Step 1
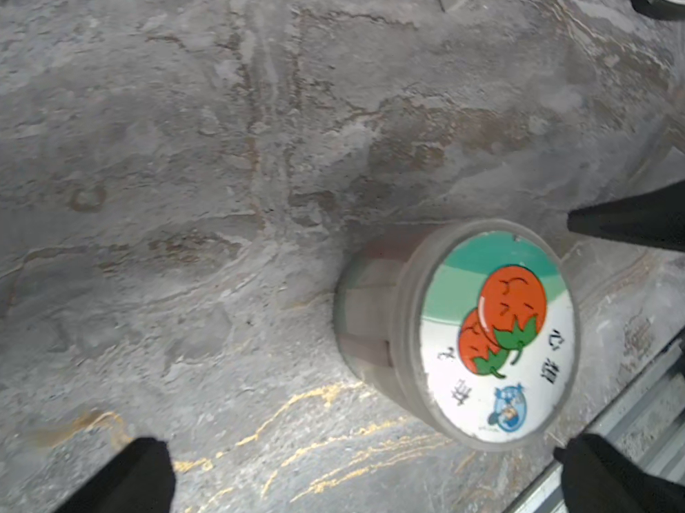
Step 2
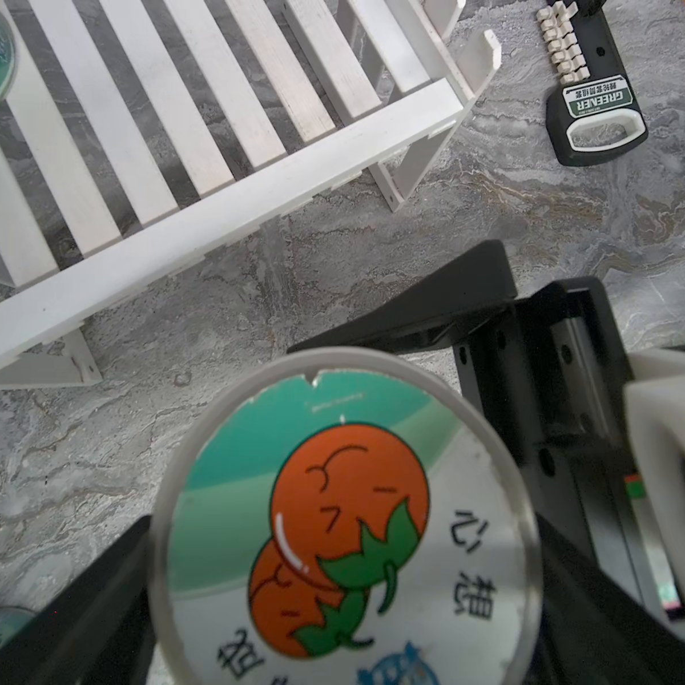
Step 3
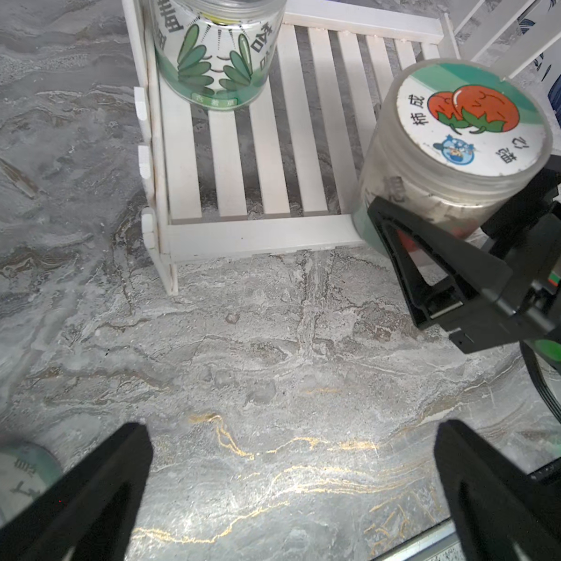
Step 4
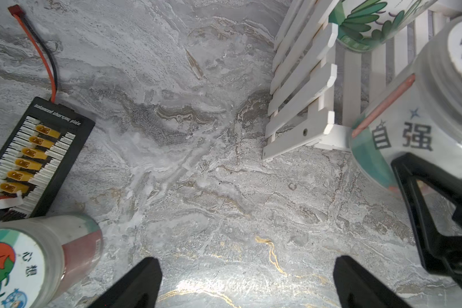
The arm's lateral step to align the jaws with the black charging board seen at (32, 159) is 26 centimeters to the left.
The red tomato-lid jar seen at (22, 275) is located 20 centimeters from the end effector's fingertips.
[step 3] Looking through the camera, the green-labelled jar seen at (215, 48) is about 18 centimeters away.
